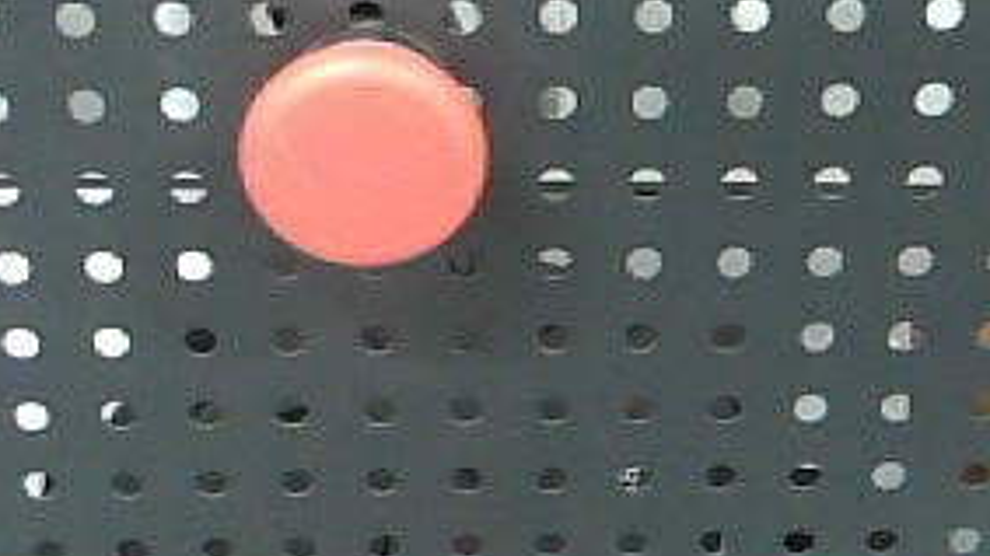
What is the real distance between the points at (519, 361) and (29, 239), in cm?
8.9
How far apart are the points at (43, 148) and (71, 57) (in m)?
0.018
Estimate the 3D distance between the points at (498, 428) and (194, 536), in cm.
6.3
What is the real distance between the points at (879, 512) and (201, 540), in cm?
12.9
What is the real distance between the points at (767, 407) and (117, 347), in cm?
11.8
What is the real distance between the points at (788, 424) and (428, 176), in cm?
9.4
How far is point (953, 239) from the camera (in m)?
0.300
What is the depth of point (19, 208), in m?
0.296
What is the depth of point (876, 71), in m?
0.285
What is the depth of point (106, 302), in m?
0.304
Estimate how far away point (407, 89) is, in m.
0.263
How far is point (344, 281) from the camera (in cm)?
30.4
